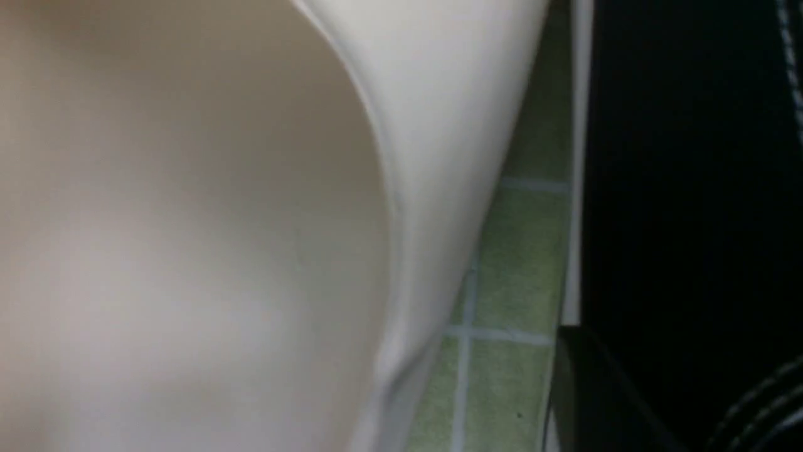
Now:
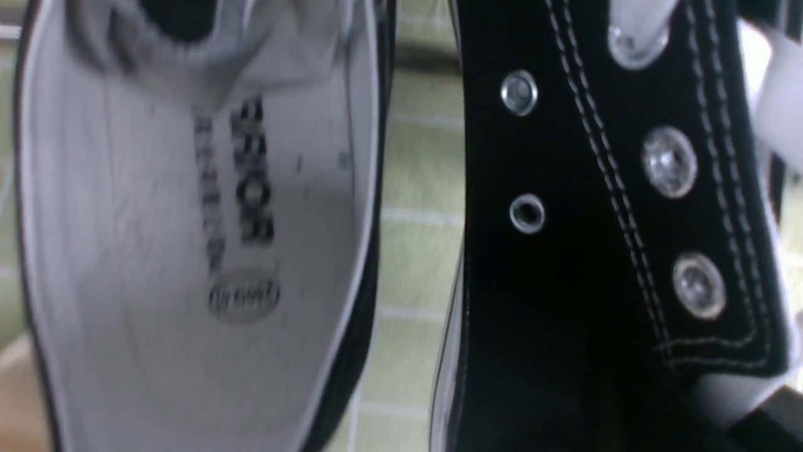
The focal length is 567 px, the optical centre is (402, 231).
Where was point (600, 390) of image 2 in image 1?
on the gripper
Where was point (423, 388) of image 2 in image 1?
out of view
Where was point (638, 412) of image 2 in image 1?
on the gripper
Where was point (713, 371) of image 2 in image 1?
on the gripper
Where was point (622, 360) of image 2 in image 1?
on the gripper
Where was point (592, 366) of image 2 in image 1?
on the gripper
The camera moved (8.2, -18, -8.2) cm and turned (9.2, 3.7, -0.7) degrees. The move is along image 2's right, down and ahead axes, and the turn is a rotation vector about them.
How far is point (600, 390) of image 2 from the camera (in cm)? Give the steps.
Same point in image 1: it moves with the camera, so can't triangulate
Depth ≈ 10.4 cm
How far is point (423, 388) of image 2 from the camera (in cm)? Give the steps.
Same point in image 1: out of view, so can't triangulate
Depth ≈ 24.3 cm
